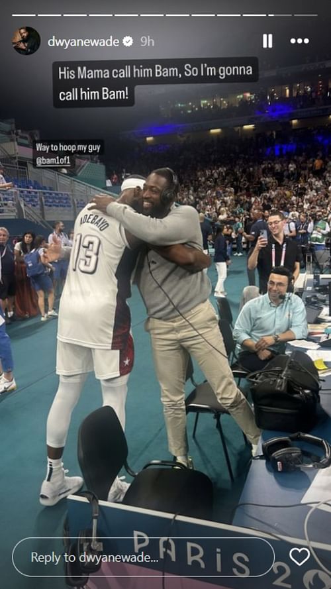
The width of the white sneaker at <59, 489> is 0.13 metres.
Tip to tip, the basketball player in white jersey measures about 1.91 metres.
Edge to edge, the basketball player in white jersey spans 0.45 metres.
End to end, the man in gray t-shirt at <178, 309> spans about 1.81 metres.
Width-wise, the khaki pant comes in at 0.45 metres.
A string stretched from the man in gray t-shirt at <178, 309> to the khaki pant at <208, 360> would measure 0.41 metres.
